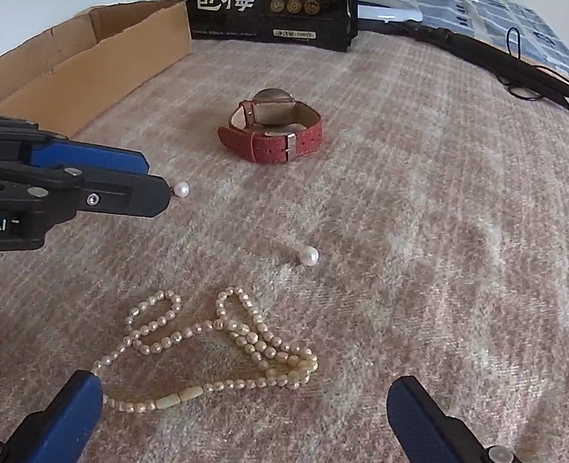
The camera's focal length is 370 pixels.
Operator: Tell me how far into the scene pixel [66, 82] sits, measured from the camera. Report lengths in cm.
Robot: 22.7 centimeters
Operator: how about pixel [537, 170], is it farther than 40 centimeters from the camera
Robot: no
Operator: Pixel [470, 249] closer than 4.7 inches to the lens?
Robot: no
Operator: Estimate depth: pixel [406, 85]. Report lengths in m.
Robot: 0.308 meters
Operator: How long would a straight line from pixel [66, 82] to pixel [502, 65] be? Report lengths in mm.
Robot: 441 millimeters
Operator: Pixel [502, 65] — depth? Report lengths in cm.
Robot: 35.1 centimeters
